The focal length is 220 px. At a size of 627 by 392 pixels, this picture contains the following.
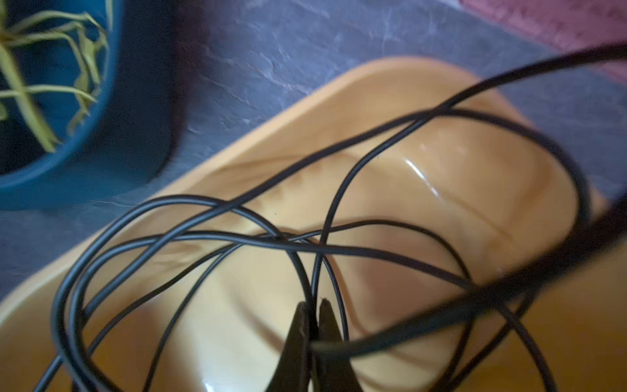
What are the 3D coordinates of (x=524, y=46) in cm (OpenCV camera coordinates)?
(17.0, -10.7, 17.4)

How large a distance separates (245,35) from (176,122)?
92 mm

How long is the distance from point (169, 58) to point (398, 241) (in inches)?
8.54

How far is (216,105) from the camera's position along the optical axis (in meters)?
0.176

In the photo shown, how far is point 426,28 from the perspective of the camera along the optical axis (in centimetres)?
18.3

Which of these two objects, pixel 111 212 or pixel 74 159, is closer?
pixel 74 159

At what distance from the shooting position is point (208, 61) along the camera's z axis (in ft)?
0.610

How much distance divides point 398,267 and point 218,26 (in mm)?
233

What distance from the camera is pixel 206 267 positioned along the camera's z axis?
14.5 centimetres

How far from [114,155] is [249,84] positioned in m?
0.104

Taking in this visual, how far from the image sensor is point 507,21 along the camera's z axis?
190 millimetres

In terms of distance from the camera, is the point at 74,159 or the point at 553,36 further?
the point at 553,36

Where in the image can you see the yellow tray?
(458, 170)

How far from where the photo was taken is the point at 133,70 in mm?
122

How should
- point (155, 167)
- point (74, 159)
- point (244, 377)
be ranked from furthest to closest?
1. point (155, 167)
2. point (244, 377)
3. point (74, 159)

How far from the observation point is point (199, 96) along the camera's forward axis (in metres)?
0.179

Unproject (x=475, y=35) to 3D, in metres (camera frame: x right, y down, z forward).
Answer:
(0.135, -0.118, 0.179)

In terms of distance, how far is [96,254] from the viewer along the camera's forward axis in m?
0.085
